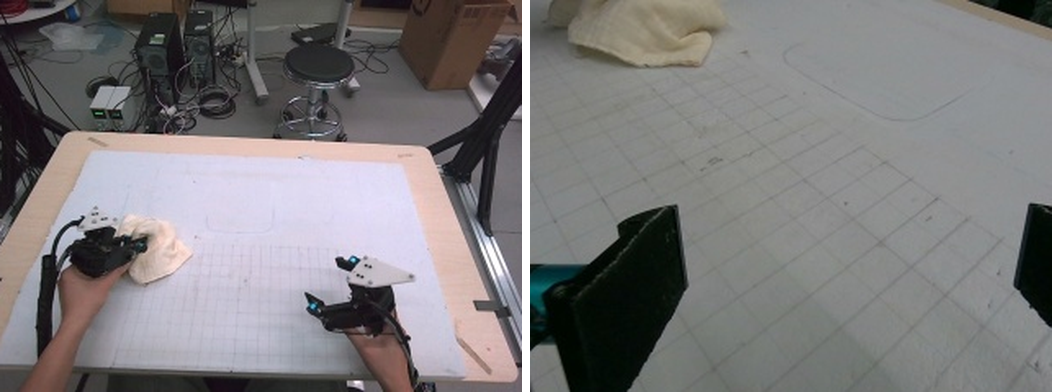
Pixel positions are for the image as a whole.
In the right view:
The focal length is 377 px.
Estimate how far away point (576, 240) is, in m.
0.18
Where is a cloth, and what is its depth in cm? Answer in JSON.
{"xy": [648, 30], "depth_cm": 30.8}
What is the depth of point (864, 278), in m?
0.17
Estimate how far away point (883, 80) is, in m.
0.30
